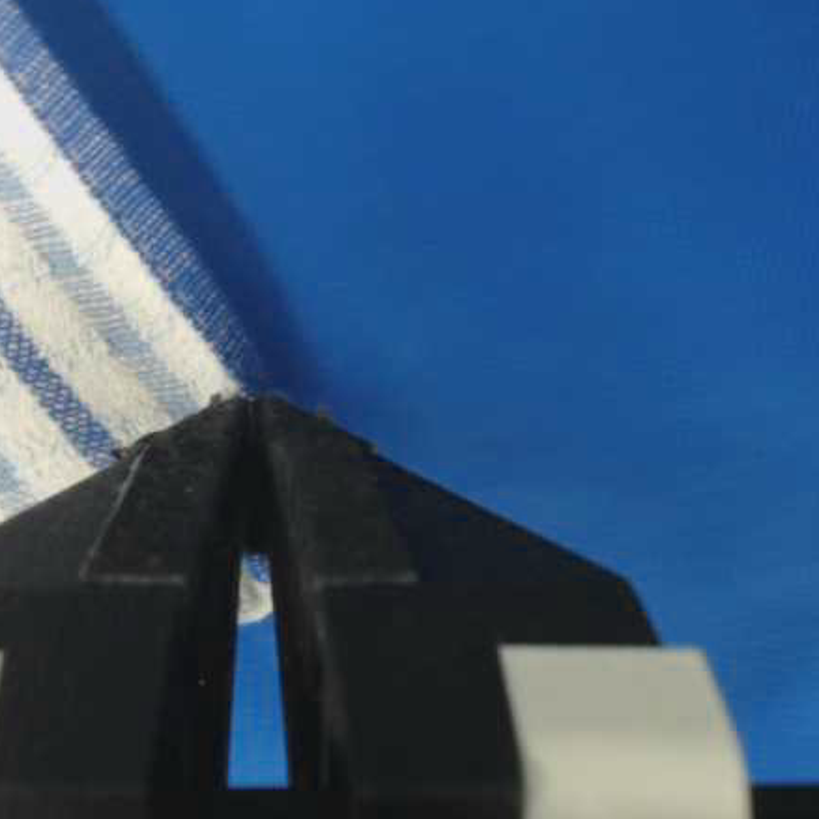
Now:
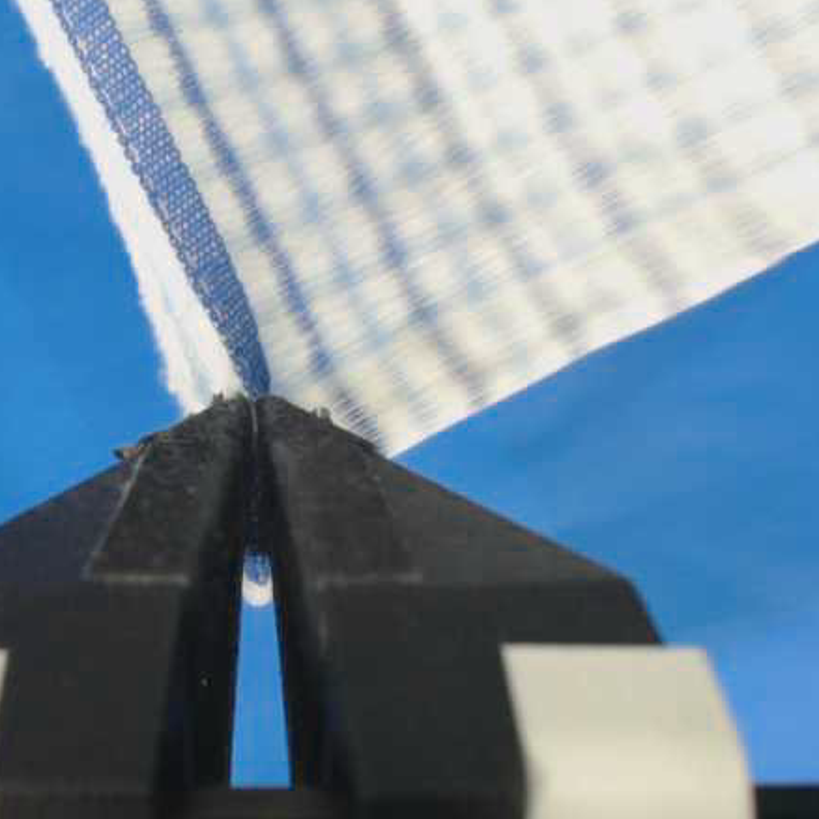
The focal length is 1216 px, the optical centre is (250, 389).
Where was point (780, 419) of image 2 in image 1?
out of view
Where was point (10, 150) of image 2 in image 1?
out of view
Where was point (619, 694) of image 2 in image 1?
on the gripper
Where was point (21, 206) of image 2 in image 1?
out of view
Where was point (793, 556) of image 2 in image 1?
out of view
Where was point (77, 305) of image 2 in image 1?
out of view
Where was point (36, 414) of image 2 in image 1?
out of view
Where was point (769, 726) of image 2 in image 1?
out of view
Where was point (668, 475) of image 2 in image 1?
out of view
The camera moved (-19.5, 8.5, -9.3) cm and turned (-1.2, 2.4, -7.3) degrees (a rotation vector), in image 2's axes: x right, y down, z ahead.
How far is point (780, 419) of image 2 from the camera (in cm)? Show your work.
Same point in image 1: out of view, so can't triangulate
Depth by eye ≈ 26.5 cm
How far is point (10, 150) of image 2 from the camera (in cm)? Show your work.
Same point in image 1: out of view, so can't triangulate
Depth by eye ≈ 25.5 cm
